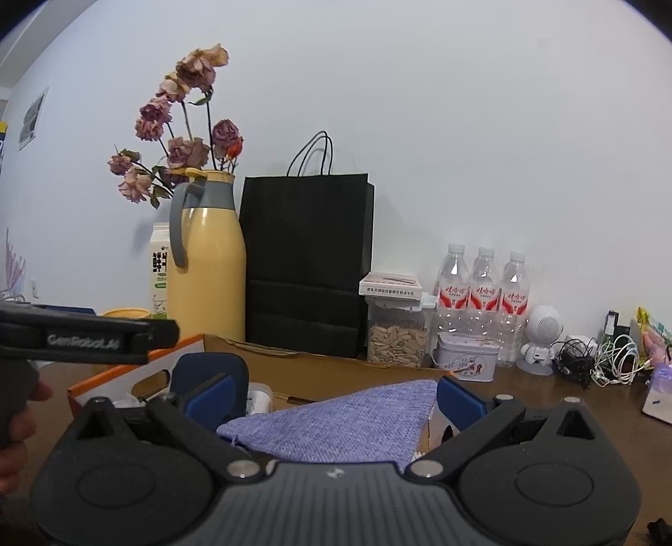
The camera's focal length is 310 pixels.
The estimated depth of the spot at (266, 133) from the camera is 62.7 cm.
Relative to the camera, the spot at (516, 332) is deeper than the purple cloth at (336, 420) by 33.2 cm.
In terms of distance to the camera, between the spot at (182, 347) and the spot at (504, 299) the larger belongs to the spot at (504, 299).
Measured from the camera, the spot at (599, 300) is 51.2 cm away.
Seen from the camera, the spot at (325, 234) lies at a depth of 52.4 cm.
